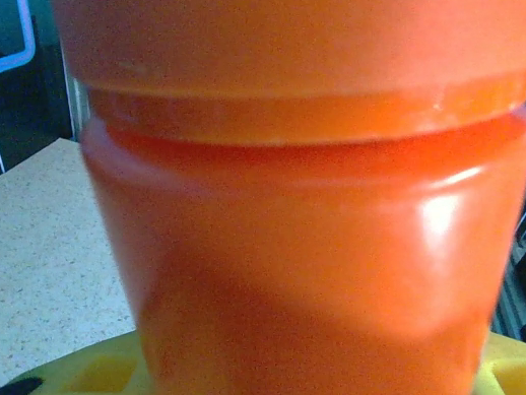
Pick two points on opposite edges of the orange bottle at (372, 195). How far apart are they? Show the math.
True size ≈ 5.3 cm
Edge pixels: (97, 195), (522, 195)
Size in the image = 522 - 97 = 425 px
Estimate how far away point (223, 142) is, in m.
0.043
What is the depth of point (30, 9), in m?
0.536
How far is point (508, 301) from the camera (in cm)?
57.3
